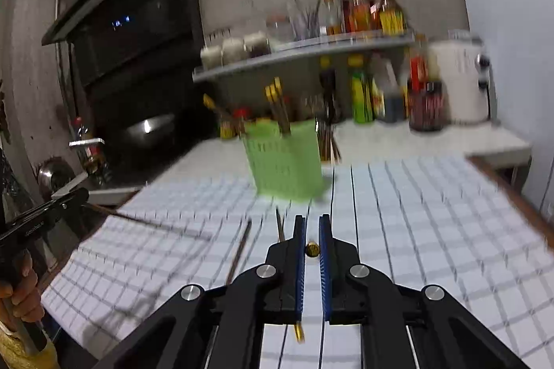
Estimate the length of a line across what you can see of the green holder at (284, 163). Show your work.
Physical size ≈ 14.4 cm
Edge pixels: (249, 166), (319, 155)
Size in pixels = √((319 − 249)² + (166 − 155)²) = 71 px
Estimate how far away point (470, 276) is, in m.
0.223
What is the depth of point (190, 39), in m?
0.815
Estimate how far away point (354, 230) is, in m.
0.357
